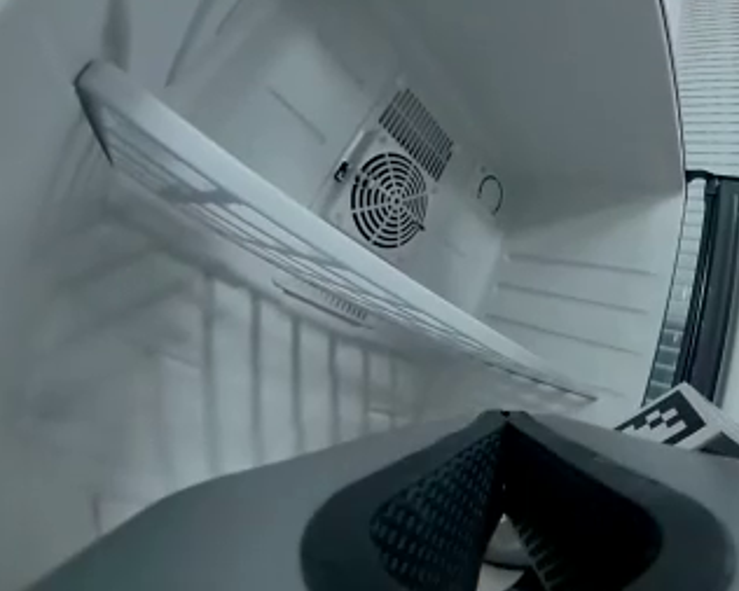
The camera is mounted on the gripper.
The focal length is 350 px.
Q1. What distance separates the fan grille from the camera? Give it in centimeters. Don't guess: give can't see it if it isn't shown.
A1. around 28.9 cm

